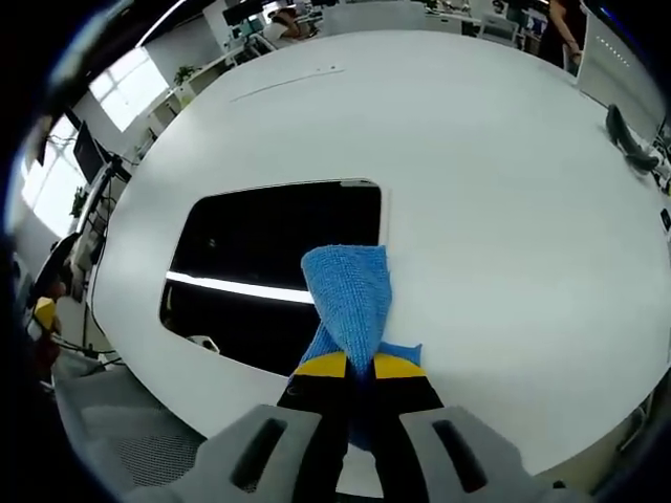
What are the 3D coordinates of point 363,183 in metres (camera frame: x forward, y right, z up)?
(0.175, 0.013, 0.059)

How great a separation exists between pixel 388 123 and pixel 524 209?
16.3 centimetres

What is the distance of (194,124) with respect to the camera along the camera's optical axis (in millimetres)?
357

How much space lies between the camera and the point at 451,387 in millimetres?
109

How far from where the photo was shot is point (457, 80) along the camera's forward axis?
0.233m

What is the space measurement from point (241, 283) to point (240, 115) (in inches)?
12.20

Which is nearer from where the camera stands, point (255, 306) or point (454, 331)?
point (454, 331)

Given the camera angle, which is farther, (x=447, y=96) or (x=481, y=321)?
(x=447, y=96)

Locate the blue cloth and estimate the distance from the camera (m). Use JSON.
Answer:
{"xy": [351, 293], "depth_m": 0.105}

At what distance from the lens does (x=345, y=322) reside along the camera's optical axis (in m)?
0.099

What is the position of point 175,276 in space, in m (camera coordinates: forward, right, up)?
(0.181, -0.182, -0.022)

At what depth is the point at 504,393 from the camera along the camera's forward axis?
0.097m

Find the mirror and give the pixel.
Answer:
[275, 262]

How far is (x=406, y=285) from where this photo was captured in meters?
0.139

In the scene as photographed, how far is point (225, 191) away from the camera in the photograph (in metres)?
0.213

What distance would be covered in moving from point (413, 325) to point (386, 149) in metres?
0.157

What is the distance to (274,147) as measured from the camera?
226mm

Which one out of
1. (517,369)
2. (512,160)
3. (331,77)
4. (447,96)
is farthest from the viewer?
(331,77)

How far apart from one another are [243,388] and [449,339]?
0.493ft
